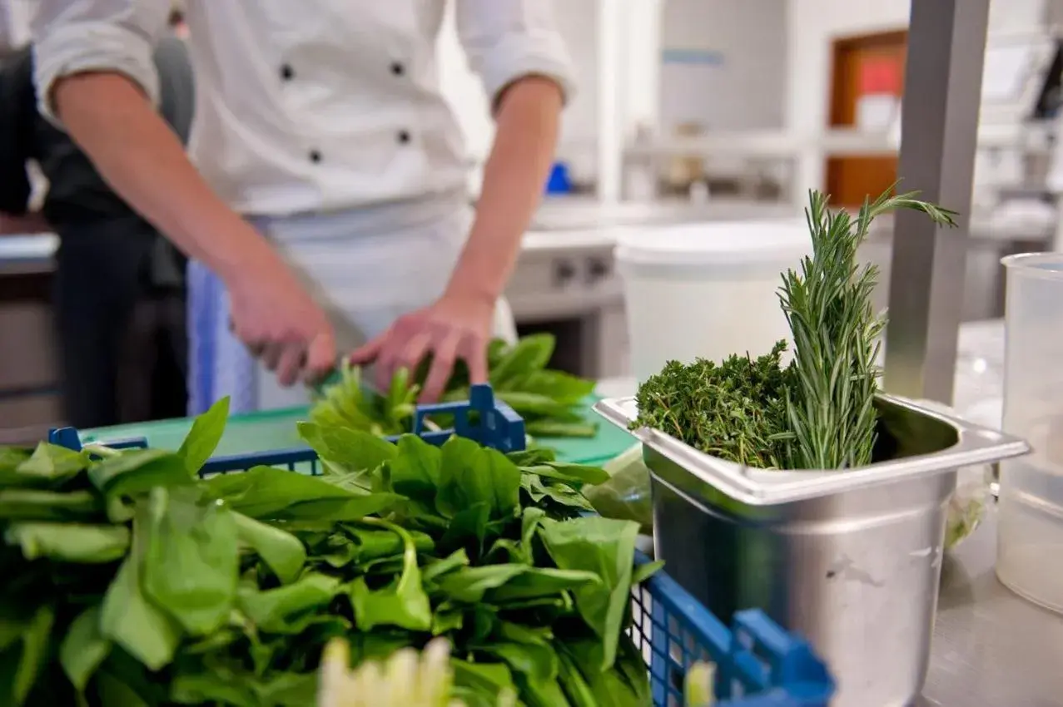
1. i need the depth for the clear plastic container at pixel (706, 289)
107.2 centimeters
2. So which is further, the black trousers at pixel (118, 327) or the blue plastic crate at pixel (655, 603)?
the black trousers
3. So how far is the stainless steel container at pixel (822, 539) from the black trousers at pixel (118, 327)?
196.3 centimeters
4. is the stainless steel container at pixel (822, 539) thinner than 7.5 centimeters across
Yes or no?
no
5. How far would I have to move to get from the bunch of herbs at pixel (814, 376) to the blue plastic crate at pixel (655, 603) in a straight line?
16.0 centimeters
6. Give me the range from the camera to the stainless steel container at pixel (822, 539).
68.8 centimeters
